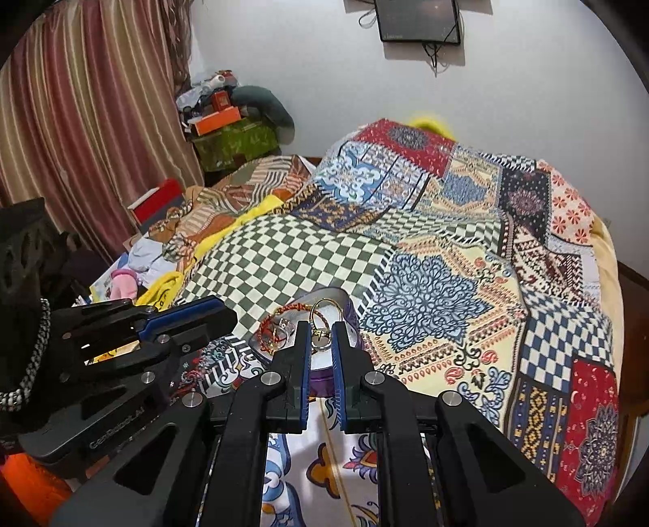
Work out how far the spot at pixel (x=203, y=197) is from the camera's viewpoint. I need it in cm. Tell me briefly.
The camera sees the spot at pixel (x=203, y=197) at a depth of 91 centimeters.
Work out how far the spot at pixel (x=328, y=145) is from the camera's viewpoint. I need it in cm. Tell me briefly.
The camera sees the spot at pixel (x=328, y=145) at a depth of 152 centimeters.
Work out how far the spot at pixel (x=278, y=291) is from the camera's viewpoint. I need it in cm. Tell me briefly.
The camera sees the spot at pixel (x=278, y=291) at a depth of 29 centimeters.
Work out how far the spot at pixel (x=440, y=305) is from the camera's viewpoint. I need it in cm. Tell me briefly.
The camera sees the spot at pixel (x=440, y=305) at a depth of 24 centimeters.
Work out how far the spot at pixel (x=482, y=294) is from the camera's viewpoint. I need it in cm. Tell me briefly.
The camera sees the spot at pixel (x=482, y=294) at a depth of 22 centimeters.
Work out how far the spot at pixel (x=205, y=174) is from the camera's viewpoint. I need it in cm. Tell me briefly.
The camera sees the spot at pixel (x=205, y=174) at a depth of 165 centimeters.
